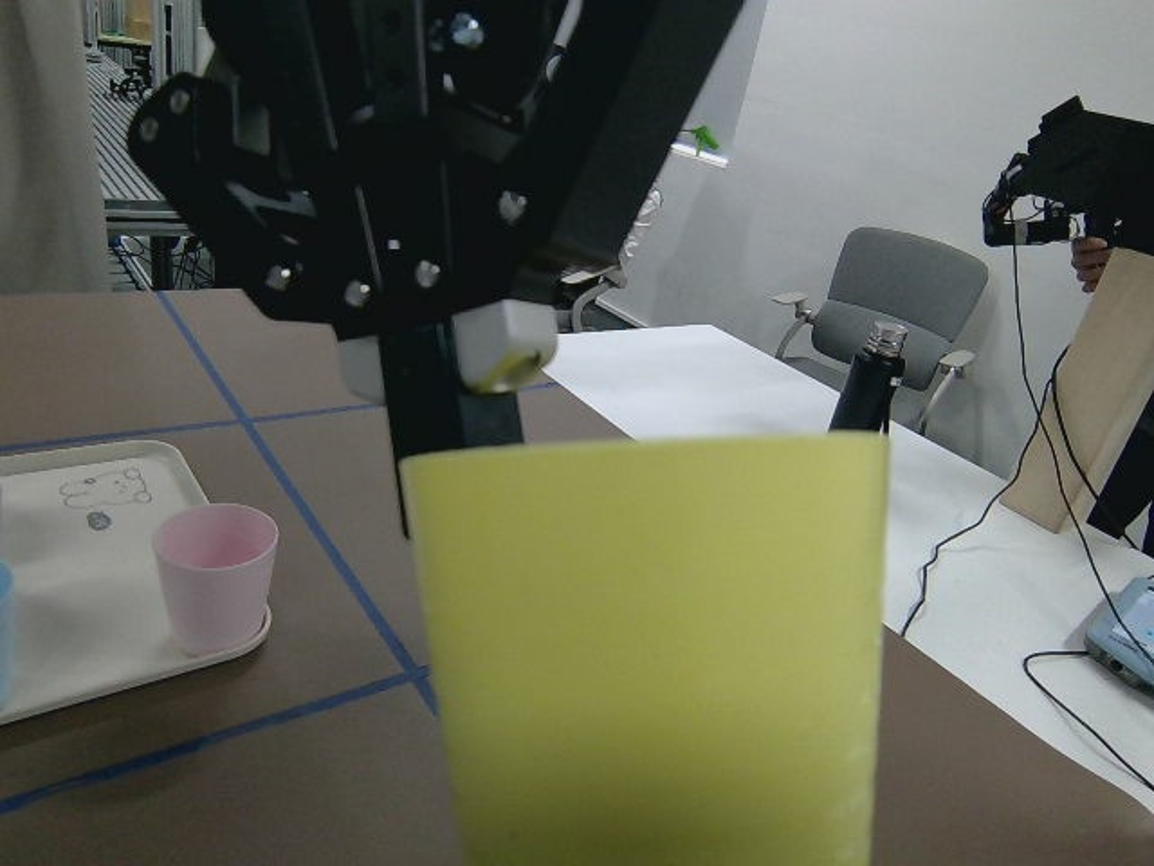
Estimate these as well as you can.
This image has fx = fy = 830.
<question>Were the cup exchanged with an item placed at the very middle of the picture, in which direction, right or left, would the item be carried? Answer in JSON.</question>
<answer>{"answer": "left"}</answer>
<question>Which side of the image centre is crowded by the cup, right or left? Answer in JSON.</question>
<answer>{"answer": "left"}</answer>
